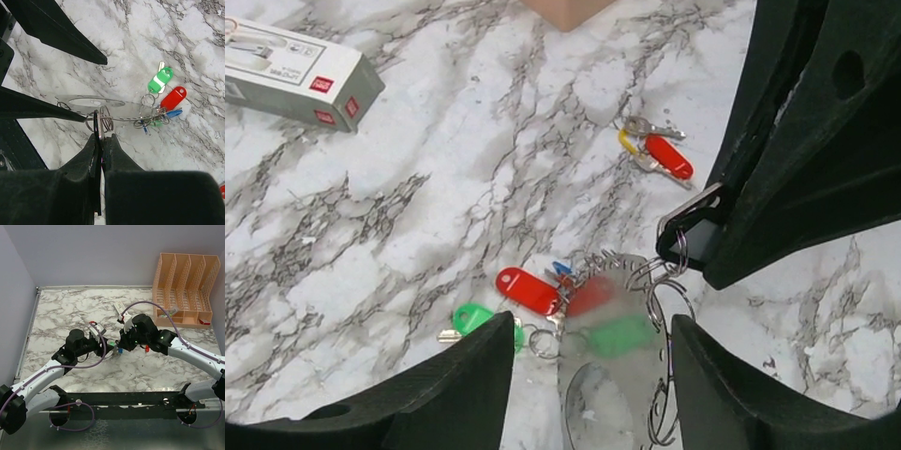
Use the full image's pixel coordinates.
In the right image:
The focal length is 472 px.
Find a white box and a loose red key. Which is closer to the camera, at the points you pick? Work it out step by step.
White box: pixel (297, 66), depth ~ 33.3 cm
Loose red key: pixel (667, 158), depth ~ 38.6 cm
Compare the depths: 33.3 < 38.6
Closer: white box
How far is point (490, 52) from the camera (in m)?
0.41
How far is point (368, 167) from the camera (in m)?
0.35
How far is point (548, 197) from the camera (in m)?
0.36
